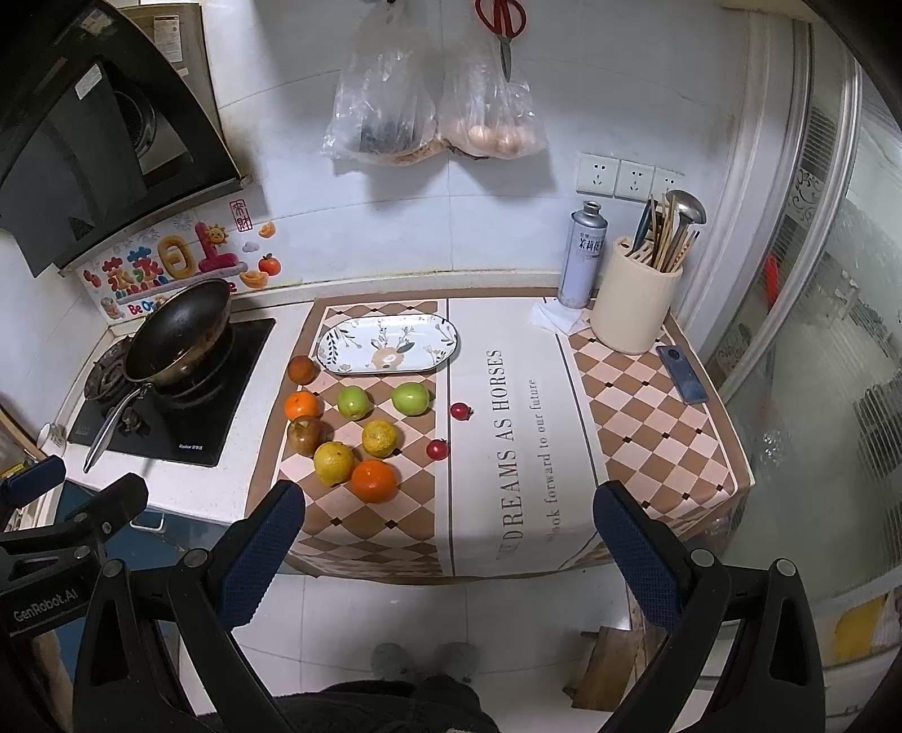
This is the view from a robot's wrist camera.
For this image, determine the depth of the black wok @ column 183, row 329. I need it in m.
0.669 m
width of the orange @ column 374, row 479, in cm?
6.8 cm
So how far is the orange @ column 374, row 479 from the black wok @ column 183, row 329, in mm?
641 mm
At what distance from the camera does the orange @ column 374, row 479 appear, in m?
0.470 m
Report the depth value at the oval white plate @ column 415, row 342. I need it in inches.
27.2 in
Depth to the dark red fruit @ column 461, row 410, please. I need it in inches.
22.4 in
